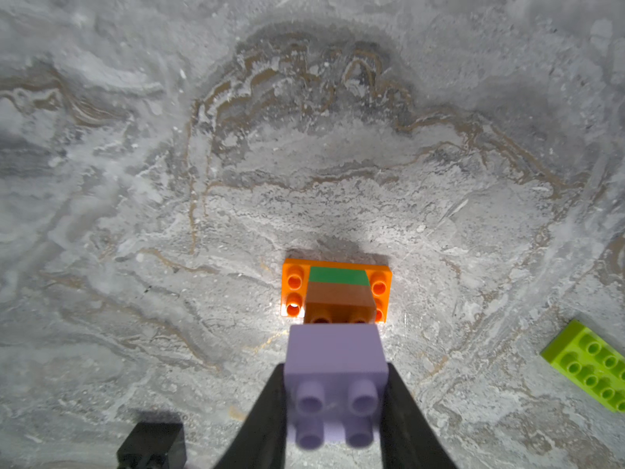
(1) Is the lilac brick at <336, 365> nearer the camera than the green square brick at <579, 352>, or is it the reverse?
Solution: The lilac brick
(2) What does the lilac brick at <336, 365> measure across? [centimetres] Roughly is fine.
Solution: Approximately 3 cm
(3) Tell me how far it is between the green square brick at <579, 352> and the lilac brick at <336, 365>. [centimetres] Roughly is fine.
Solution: Approximately 18 cm
